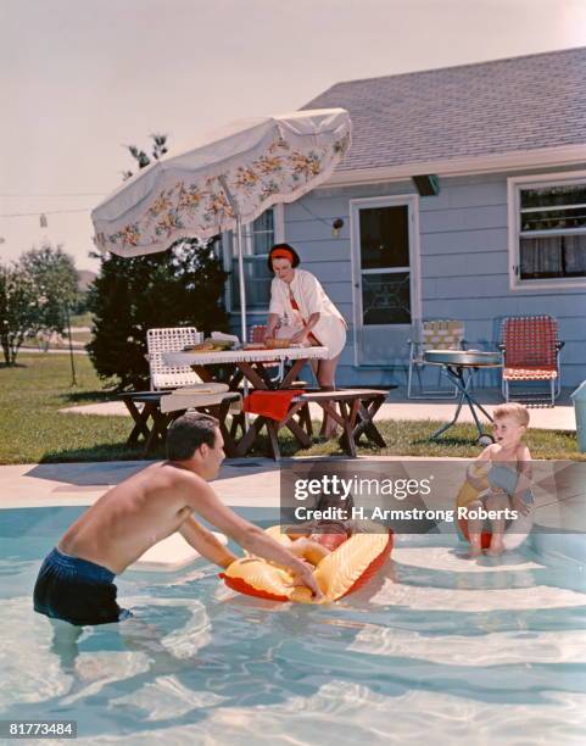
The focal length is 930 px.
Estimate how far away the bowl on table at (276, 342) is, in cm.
647.7
